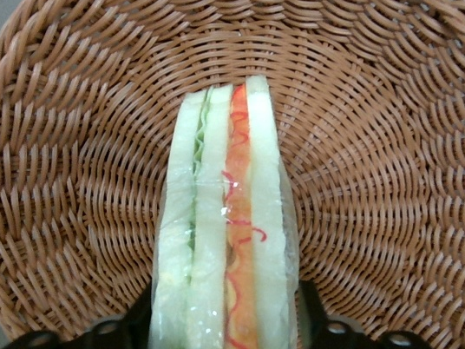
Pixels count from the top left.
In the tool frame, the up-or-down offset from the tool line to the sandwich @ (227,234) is four centimetres up.
